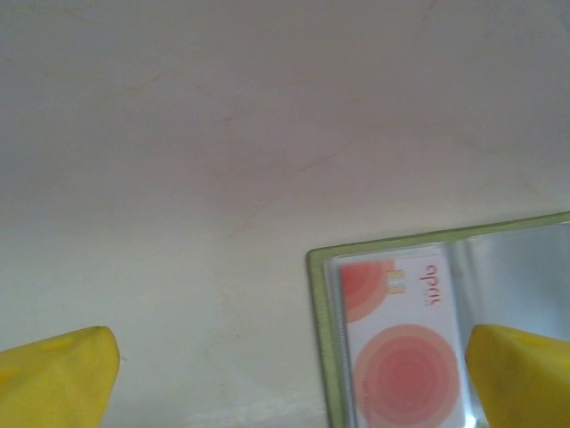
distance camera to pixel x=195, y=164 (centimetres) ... 18.0
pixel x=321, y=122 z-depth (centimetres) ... 18.9
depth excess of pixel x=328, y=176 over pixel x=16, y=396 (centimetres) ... 12.4
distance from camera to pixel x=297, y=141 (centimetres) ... 18.7
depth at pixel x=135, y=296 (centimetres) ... 17.1
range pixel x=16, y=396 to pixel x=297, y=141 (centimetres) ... 15.3
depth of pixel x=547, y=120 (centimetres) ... 20.4
